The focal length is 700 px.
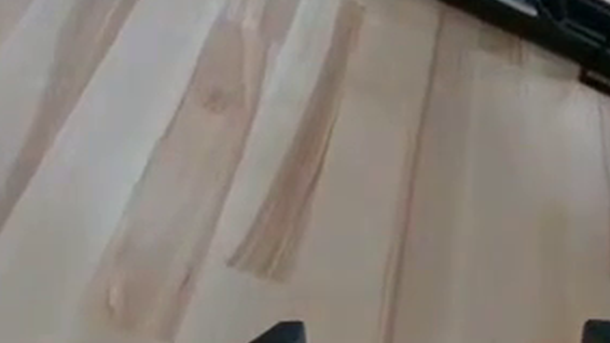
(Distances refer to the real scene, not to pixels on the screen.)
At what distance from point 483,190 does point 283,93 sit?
0.451 feet

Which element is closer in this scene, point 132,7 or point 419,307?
point 419,307

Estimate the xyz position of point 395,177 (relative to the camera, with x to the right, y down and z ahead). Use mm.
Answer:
(55, 4, 417)

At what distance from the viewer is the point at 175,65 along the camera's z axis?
1.364 ft

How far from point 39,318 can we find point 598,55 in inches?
17.32

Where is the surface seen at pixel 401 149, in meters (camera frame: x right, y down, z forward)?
(0.061, -0.013, 0.432)

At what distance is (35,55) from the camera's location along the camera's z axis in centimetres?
39.0

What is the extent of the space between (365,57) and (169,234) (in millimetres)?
194

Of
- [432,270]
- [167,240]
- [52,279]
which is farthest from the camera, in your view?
[432,270]

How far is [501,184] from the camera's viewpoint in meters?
0.44

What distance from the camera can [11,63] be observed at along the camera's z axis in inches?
15.02

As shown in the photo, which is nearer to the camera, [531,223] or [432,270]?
[432,270]

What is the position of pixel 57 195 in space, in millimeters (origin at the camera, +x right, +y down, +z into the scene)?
(-115, 12, 344)

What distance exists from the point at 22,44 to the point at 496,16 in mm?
332

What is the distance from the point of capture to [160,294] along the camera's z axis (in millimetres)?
329

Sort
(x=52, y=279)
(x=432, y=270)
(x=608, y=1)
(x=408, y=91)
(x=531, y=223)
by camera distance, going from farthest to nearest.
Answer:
(x=608, y=1) > (x=408, y=91) > (x=531, y=223) > (x=432, y=270) > (x=52, y=279)

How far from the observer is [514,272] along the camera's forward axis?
401mm

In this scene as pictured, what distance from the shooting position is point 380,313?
1.170ft

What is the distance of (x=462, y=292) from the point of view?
14.99 inches

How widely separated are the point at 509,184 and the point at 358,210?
11.5 centimetres

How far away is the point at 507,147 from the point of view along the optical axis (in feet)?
1.52

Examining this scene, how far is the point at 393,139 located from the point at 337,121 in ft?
0.12

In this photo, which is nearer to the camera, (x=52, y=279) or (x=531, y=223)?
(x=52, y=279)
